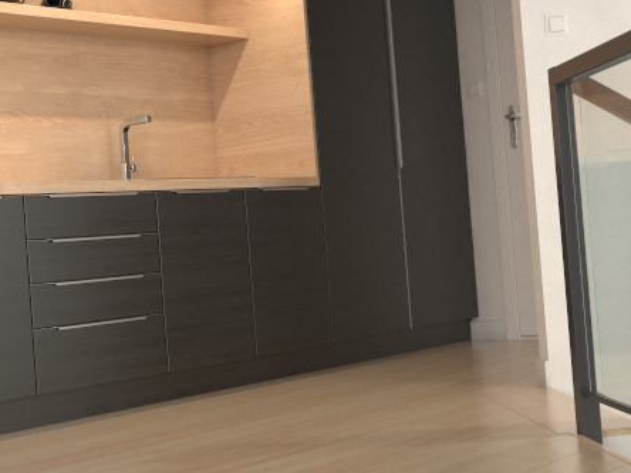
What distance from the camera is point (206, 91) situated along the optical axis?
19.3ft

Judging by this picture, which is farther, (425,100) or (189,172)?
(425,100)

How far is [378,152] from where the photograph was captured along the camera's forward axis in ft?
19.3

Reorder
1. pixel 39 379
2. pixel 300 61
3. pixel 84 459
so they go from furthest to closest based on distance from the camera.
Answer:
pixel 300 61 → pixel 39 379 → pixel 84 459

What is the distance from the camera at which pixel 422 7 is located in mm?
6246

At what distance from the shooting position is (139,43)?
18.3ft

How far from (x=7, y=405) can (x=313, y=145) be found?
1.91m

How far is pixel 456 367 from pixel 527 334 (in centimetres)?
112

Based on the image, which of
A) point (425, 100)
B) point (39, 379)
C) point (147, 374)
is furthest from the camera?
point (425, 100)

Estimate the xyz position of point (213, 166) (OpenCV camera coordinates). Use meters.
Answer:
(-0.48, -0.33, 5.89)

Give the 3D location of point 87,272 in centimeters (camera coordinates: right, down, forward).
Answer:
(-82, 13, 449)

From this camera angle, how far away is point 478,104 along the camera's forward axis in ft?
21.1

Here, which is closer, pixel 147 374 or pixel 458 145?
pixel 147 374

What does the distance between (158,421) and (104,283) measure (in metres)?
0.57

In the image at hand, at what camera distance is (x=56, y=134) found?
204 inches

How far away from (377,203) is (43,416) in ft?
6.84

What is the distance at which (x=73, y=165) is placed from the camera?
5.23 m

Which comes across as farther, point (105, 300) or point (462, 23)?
point (462, 23)

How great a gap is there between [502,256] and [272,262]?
1568mm

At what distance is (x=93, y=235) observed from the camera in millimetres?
4523

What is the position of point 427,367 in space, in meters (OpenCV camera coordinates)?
(0.47, 0.55, 5.37)

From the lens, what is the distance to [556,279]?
4.44 meters

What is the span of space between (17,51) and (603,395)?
9.34ft
